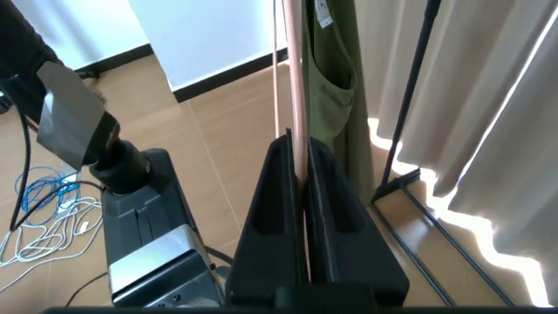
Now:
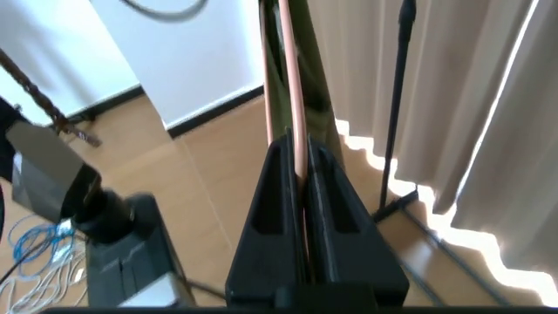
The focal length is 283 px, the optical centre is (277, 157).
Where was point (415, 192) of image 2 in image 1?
[418, 171]
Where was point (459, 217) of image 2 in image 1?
[457, 200]
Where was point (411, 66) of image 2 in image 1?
[431, 45]
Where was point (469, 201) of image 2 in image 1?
[469, 187]
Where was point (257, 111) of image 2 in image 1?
[265, 81]
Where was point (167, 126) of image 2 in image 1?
[174, 88]
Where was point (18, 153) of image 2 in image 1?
[49, 93]
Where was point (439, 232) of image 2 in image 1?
[437, 211]
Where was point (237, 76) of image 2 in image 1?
[248, 43]
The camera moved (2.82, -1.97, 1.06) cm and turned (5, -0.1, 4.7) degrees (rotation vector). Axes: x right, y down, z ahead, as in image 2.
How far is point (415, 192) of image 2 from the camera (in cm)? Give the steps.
Match in image 1: (418, 171)
Lens distortion: small
With the camera's turn undone = (418, 171) rotated by (-5, 0.1, -4.7) degrees = (421, 184)
Disparity in y = 184 − 192 = -8 px, too small to triangulate
Depth by eye ≈ 114.1 cm
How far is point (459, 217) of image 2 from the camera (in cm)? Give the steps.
Match in image 1: (457, 200)
Lens distortion: small
With the camera's turn undone = (457, 200) rotated by (-5, 0.1, -4.7) degrees = (464, 210)
Disparity in y = 210 − 217 = -7 px, too small to triangulate
Depth by eye ≈ 99.6 cm
